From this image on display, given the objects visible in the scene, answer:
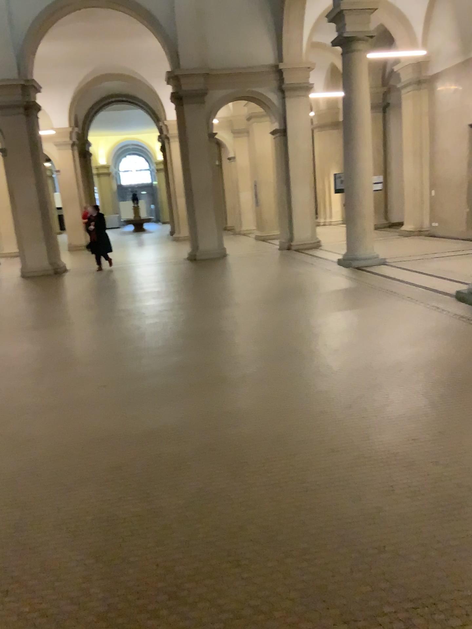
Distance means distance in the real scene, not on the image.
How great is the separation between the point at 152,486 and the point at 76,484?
467 millimetres

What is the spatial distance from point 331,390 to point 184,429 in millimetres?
1229

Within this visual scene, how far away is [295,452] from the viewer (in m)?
3.19

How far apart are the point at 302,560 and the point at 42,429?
7.61 feet

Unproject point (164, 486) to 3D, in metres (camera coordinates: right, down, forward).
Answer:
(-0.39, 0.99, 2.91)

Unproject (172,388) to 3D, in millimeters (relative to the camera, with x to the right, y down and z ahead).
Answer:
(-529, 679, 4410)

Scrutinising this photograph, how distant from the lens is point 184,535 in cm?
247

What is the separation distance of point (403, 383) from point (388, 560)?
2106mm

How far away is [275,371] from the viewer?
464cm

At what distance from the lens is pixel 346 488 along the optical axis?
108 inches

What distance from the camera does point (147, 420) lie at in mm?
3834

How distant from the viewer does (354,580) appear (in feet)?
6.90

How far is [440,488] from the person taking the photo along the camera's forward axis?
8.79 feet

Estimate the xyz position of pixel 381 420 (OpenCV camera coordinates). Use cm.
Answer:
(98, 76, 353)

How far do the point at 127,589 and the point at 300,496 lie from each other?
0.97 metres

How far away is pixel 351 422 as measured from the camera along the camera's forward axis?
11.6 ft

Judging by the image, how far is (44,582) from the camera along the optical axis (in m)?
2.24
